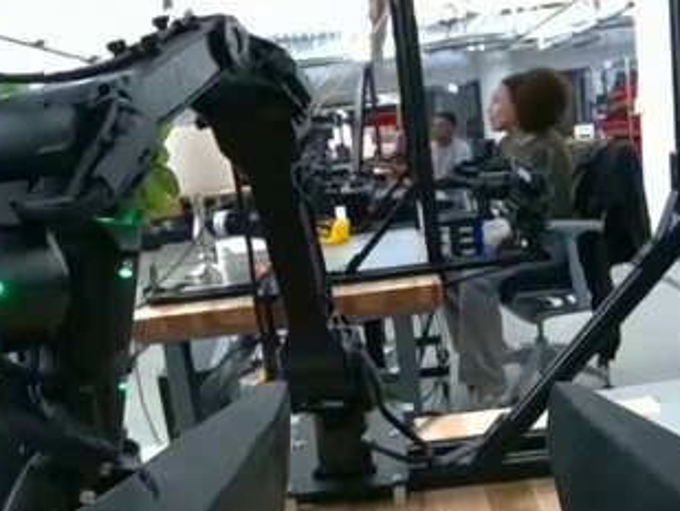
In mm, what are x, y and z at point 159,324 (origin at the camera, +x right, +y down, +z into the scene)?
(-428, 167, 1709)

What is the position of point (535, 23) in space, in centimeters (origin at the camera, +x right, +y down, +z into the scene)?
(134.0, -157.8, 489.3)

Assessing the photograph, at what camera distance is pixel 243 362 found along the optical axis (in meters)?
2.315

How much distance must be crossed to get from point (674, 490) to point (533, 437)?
2.262ft

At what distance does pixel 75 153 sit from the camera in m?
0.339

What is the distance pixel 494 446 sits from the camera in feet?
2.268

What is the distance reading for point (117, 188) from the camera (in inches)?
13.37

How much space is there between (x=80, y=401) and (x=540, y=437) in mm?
507

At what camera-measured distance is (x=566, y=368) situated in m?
0.672

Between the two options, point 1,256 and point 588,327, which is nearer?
point 1,256

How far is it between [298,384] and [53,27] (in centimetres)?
504.6

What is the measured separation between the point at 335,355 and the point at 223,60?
31.9 centimetres

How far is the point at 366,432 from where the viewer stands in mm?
715

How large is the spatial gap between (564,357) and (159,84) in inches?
18.51

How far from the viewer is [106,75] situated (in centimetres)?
35.9

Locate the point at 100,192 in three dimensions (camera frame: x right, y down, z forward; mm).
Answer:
(-109, -28, 332)

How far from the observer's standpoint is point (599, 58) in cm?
489.0

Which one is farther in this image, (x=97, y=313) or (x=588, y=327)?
(x=588, y=327)

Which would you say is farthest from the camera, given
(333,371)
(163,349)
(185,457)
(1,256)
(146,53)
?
(163,349)

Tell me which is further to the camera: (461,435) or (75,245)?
(461,435)

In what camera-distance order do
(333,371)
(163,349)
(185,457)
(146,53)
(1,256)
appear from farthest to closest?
(163,349) > (333,371) > (146,53) > (1,256) > (185,457)

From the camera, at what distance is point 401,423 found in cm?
71.9

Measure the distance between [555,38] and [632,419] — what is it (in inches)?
206.72
